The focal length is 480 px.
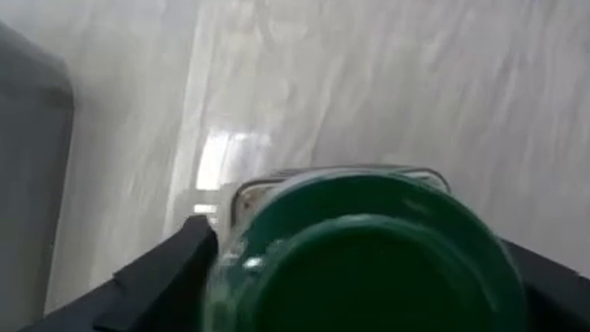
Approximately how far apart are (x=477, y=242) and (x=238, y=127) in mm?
118

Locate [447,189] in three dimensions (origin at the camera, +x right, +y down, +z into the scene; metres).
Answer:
(0.055, 0.008, 0.173)

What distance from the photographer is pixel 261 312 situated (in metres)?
0.07

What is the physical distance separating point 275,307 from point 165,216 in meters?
0.12

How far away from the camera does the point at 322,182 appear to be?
0.07m

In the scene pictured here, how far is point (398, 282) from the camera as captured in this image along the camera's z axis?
65 mm

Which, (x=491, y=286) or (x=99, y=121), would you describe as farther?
(x=99, y=121)

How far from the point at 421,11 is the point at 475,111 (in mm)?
42

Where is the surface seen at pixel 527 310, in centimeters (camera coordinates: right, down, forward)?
(3.4, 2.1, 7.0)

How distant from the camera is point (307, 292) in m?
0.07

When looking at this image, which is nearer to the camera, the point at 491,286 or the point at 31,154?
the point at 491,286

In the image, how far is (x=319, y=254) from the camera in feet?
0.21

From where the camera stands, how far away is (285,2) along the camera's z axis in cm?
17.4

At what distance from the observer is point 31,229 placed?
0.499 feet

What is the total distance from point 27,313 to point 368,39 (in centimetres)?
15.1

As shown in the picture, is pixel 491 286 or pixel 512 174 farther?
pixel 512 174

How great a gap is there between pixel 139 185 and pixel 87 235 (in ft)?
0.09

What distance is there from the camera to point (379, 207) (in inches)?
2.65

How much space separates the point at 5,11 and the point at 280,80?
0.11 metres

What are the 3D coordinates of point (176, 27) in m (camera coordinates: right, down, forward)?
(-0.044, -0.051, 0.174)

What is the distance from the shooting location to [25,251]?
149mm
